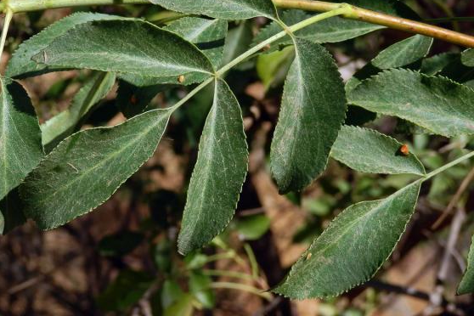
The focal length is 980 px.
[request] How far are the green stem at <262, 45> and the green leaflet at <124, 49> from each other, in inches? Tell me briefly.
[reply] It comes to 1.8 in.
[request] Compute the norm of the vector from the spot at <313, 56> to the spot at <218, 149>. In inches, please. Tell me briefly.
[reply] About 1.7 in apart.
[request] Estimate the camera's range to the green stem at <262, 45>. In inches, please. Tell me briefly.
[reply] 12.6 in, roughly.
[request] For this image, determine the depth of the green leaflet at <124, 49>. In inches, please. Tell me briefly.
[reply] Maybe 12.2 in.
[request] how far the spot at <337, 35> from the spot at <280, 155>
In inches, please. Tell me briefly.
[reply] That's roughly 2.4 in.
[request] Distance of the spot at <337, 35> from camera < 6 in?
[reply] No.
